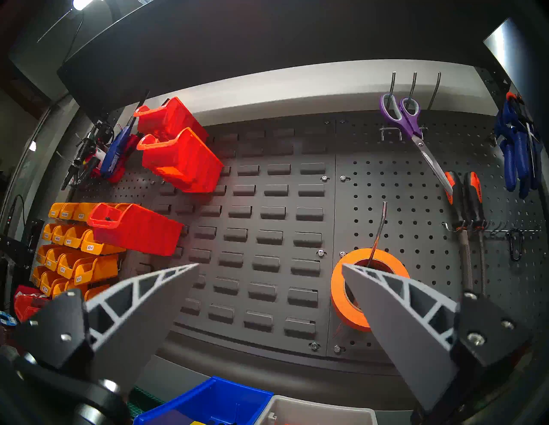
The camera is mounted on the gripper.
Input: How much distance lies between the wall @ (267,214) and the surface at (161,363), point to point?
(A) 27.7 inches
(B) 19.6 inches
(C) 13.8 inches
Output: (C) 13.8 inches
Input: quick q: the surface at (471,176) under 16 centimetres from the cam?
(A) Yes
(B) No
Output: (B) No
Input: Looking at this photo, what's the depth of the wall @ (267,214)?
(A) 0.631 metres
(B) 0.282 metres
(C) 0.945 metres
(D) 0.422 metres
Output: (D) 0.422 metres
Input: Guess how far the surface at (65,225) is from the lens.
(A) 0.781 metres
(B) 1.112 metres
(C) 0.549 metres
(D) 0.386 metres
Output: (C) 0.549 metres
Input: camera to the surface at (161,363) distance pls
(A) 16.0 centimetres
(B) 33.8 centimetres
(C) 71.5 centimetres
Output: (B) 33.8 centimetres
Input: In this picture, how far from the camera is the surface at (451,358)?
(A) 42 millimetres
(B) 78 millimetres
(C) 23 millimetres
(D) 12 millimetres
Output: (A) 42 millimetres
